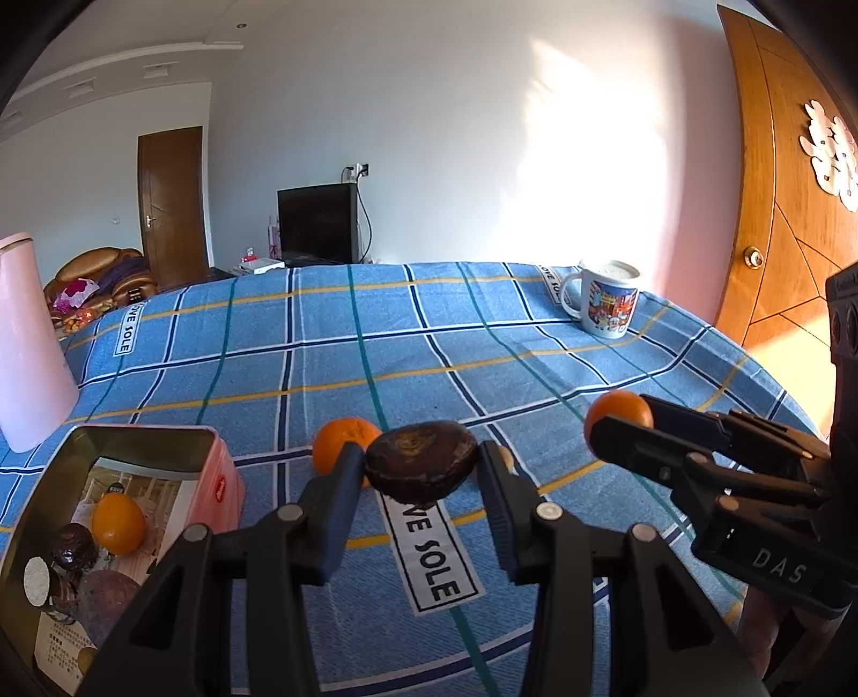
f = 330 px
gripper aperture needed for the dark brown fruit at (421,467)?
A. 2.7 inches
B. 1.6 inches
B
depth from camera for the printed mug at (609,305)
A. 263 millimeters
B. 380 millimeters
B
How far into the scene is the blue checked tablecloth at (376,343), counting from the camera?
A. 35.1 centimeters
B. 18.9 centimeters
A
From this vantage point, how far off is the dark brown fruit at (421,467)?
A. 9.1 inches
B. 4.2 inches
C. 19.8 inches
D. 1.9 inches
B
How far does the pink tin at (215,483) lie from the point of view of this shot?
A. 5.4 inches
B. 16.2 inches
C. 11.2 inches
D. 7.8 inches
A
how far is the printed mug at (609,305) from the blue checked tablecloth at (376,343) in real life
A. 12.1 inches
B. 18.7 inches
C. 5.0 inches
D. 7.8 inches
A
